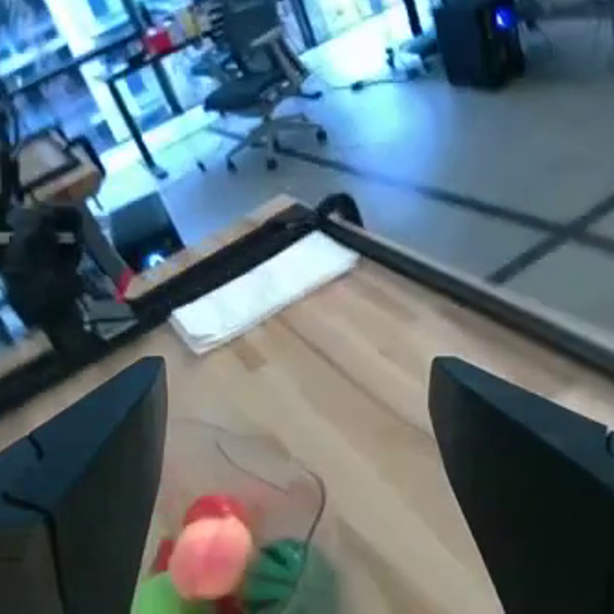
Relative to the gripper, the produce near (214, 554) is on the left.
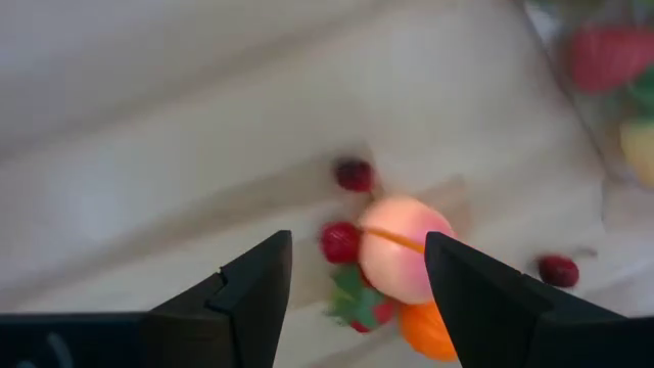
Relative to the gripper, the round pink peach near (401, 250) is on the right.
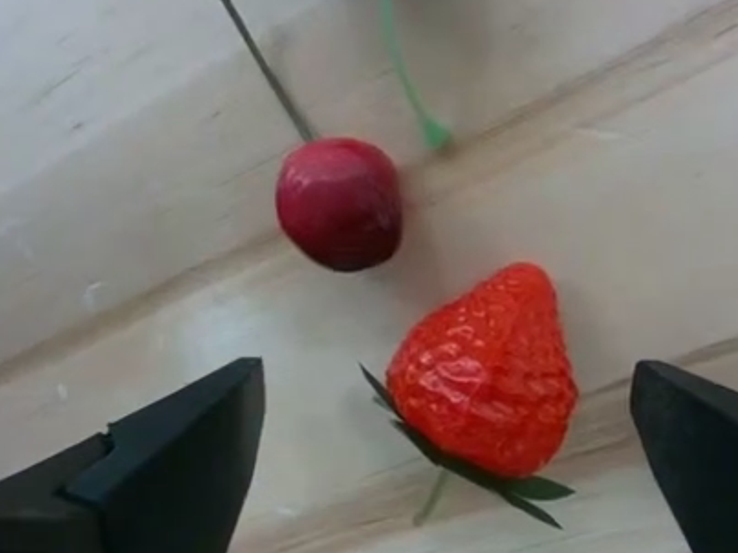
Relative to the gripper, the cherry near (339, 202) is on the left.
